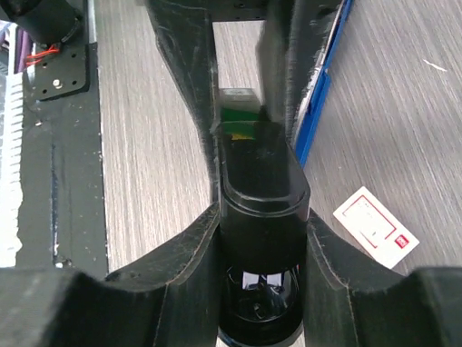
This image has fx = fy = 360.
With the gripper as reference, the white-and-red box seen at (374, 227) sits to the right.
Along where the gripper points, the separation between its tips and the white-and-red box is 82 mm.
